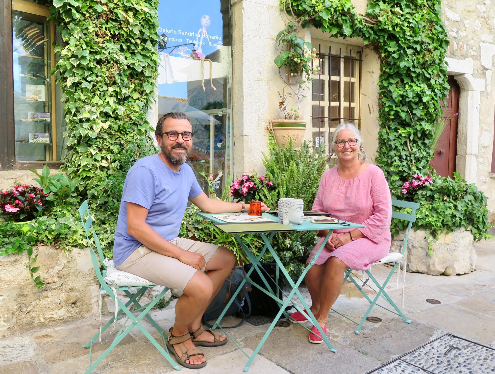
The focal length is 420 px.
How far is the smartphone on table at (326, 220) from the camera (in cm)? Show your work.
Edges: (311, 220), (338, 221)
Physical span: about 18.5 cm
Span in the image = sqrt((338 - 311)^2 + (221 - 220)^2) = 27 px
Depth = focal length * physical span / span in the image = 420 * 18.5 / 27 = 287.8 cm
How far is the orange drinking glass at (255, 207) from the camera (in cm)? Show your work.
Edges: (254, 200), (254, 215)
Physical span: about 10.8 cm
Span in the image = 215 - 200 = 15 px
Depth = focal length * physical span / span in the image = 420 * 10.8 / 15 = 302.4 cm
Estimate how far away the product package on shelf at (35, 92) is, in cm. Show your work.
Edges: (25, 92), (44, 92)
Physical span: about 17.8 cm
Span in the image = 44 - 25 = 19 px
Depth = focal length * physical span / span in the image = 420 * 17.8 / 19 = 393.5 cm
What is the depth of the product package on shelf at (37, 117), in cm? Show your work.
Edges: (27, 116), (50, 117)
Physical span: about 20.9 cm
Span in the image = sqrt((50 - 27)^2 + (117 - 116)^2) = 23 px
Depth = focal length * physical span / span in the image = 420 * 20.9 / 23 = 381.7 cm
